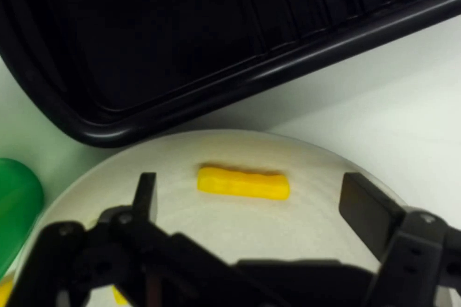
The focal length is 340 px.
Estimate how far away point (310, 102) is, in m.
0.199
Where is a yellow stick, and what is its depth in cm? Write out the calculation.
Location: (244, 184)
Edges: (197, 178), (289, 188)
Span in pixels = √((289 − 197)² + (188 − 178)²) = 93 px
True span ≈ 5.3 cm
Depth = focal length × true span / span in pixels = 340 × 5.3 / 93 = 19.4 cm
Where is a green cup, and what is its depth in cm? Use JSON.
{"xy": [10, 205], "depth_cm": 17.9}
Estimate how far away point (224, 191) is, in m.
0.200
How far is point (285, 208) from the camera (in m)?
0.211
